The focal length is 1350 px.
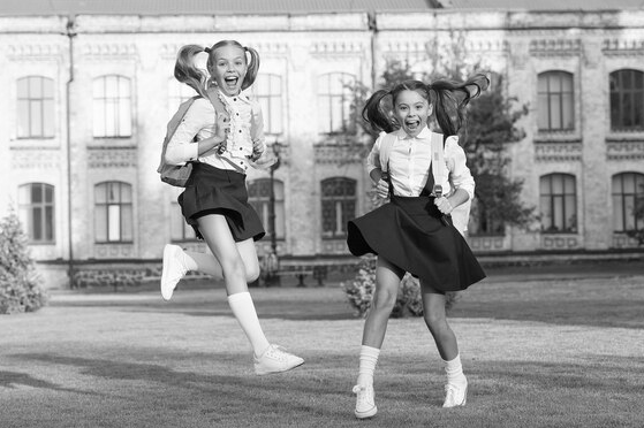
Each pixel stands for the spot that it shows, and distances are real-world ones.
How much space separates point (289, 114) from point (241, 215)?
38.3 meters

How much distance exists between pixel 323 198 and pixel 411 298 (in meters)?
28.1

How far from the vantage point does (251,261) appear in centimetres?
862

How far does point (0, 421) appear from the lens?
327 inches

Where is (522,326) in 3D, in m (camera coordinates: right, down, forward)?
(2.43, 1.36, 16.37)

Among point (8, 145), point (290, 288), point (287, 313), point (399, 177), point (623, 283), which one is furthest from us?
point (8, 145)

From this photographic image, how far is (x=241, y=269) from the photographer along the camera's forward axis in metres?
8.42

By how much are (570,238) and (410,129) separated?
129 ft

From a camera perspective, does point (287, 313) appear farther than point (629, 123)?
No

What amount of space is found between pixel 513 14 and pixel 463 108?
127 ft

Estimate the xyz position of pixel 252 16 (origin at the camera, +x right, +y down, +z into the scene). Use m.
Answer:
(-2.38, -6.81, 46.51)

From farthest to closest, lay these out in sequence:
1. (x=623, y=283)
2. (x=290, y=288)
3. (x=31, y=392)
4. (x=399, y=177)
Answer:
1. (x=290, y=288)
2. (x=623, y=283)
3. (x=31, y=392)
4. (x=399, y=177)

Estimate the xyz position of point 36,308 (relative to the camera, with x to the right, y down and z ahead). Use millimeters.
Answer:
(-5697, 1895, 26915)

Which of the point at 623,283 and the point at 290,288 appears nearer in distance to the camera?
the point at 623,283

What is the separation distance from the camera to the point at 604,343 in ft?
42.5

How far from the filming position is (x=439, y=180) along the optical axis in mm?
8167

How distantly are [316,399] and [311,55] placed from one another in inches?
1509

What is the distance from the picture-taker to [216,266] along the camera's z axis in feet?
28.1

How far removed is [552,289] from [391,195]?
20.9m

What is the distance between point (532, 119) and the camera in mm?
47028

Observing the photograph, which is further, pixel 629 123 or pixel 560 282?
pixel 629 123

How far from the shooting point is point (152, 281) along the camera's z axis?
4510cm

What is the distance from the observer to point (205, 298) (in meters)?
32.4
